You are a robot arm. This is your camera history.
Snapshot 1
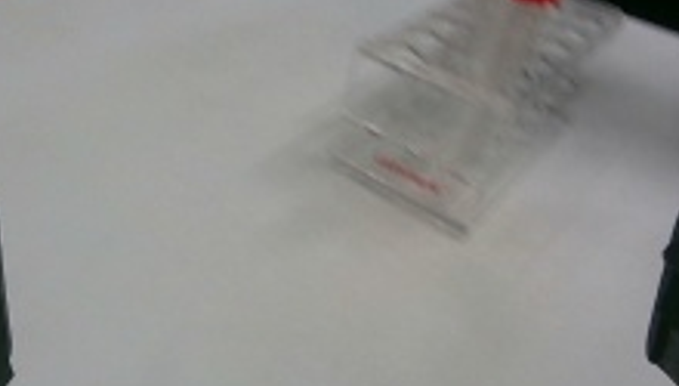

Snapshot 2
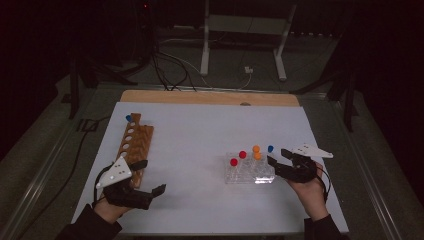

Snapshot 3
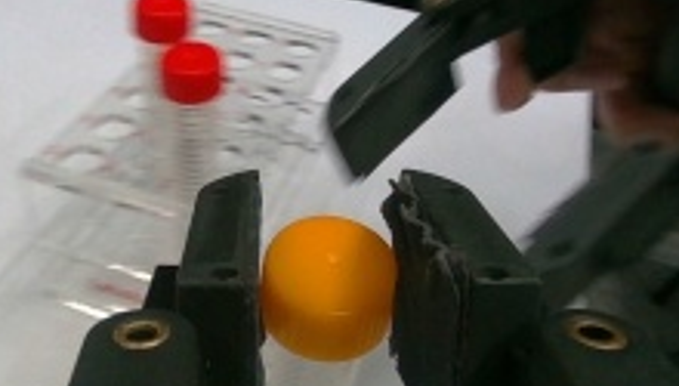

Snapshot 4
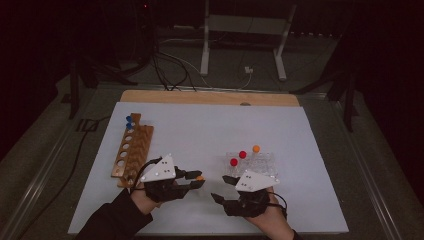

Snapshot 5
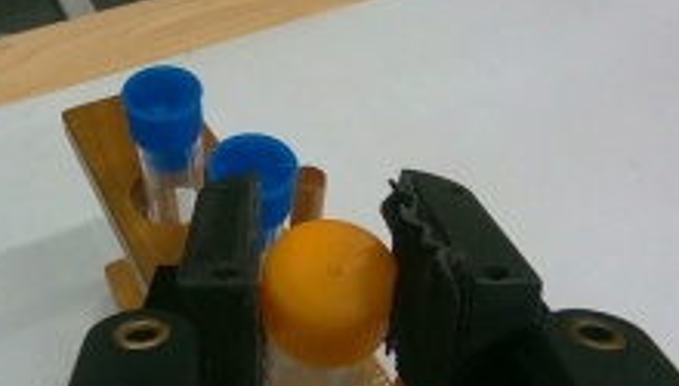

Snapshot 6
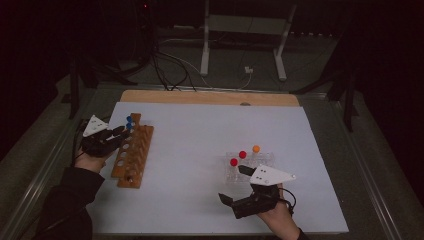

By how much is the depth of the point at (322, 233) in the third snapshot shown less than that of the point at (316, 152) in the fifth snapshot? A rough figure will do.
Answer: 22 cm
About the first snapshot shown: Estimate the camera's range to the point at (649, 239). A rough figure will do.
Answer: 36 cm
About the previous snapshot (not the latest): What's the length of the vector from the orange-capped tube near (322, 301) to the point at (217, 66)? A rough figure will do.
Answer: 28 cm
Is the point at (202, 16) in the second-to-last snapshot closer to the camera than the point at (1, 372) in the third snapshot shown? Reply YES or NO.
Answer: NO
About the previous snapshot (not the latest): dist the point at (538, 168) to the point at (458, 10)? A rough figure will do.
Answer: 14 cm
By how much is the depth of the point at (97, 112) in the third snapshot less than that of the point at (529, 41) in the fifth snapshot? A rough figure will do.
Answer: 12 cm
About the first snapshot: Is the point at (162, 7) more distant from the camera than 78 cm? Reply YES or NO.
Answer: NO
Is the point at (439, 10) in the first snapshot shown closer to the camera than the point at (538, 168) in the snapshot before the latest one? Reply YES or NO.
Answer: NO
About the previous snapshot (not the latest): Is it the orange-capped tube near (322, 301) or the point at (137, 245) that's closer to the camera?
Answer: The orange-capped tube near (322, 301)
